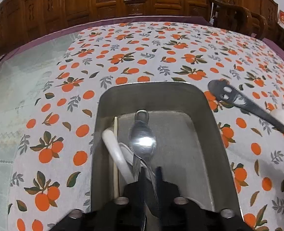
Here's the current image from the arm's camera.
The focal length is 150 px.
Distance of the skull-cutout steel spoon at (269, 117) from the lens?
A) 9.4 centimeters
B) 6.6 centimeters
A
What's the z-distance of the spot at pixel (234, 183) from the camera?
A) 10.3 centimeters
B) 34.2 centimeters
C) 5.6 centimeters
D) 18.7 centimeters
A
Need the camera-distance difference: the spot at pixel (41, 118) minus the spot at pixel (70, 198).
A) 2.6 centimeters
B) 5.5 centimeters
C) 8.1 centimeters
D) 3.8 centimeters
C
I need to know which is nearer the camera, the spot at pixel (233, 109) or the spot at pixel (114, 152).
A) the spot at pixel (233, 109)
B) the spot at pixel (114, 152)
B
Which is nearer to the camera, would you say: the spot at pixel (216, 58) or the spot at pixel (103, 74)?
A) the spot at pixel (216, 58)
B) the spot at pixel (103, 74)
B
Using depth, how far is the spot at pixel (103, 74) from the skull-cutout steel spoon at (269, 117)?
A) 28.2 centimeters
B) 6.2 centimeters
C) 2.9 centimeters
D) 13.2 centimeters
A
